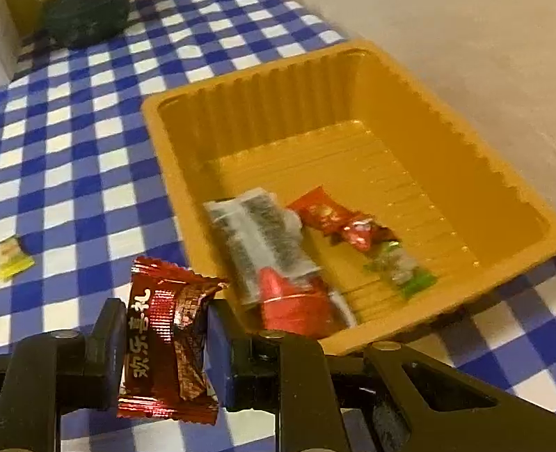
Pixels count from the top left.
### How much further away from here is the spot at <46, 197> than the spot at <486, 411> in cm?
36.1 centimetres

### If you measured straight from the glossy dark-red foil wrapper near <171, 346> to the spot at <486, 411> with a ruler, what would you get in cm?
9.0 centimetres

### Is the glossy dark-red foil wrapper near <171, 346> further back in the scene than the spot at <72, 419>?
Nope

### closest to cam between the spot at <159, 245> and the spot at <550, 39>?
The spot at <550, 39>

